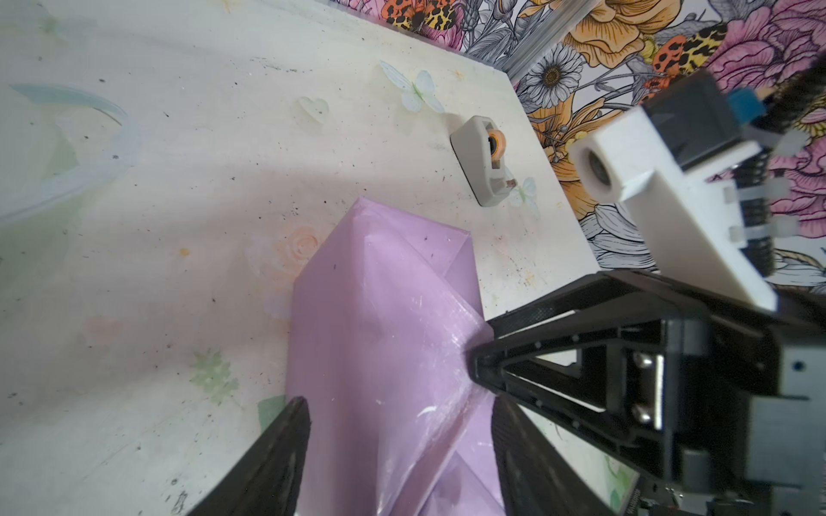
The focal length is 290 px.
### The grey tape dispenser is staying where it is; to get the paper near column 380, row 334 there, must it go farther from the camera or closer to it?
Farther.

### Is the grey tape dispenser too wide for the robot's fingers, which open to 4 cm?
Yes.

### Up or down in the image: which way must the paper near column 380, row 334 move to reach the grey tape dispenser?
Up.

